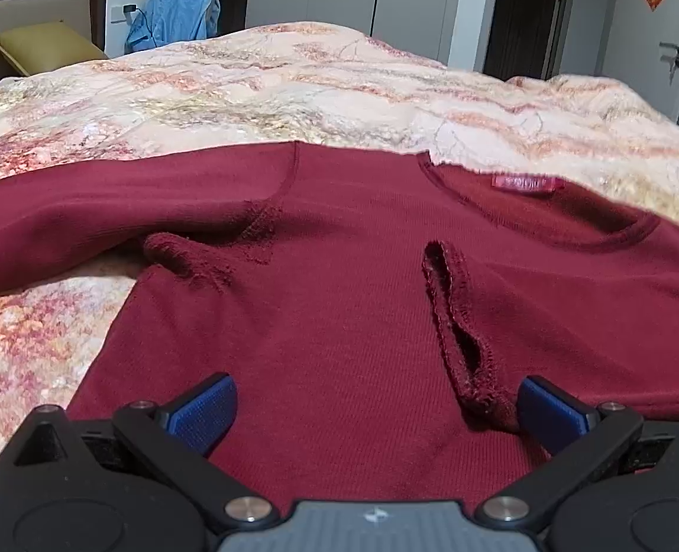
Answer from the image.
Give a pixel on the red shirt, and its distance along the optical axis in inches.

<373, 291>, 6.9 inches

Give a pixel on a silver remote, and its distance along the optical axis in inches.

No silver remote in view, so I can't say.

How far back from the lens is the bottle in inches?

I don't see a bottle.

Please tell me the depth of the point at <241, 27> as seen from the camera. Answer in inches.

100.5 inches.

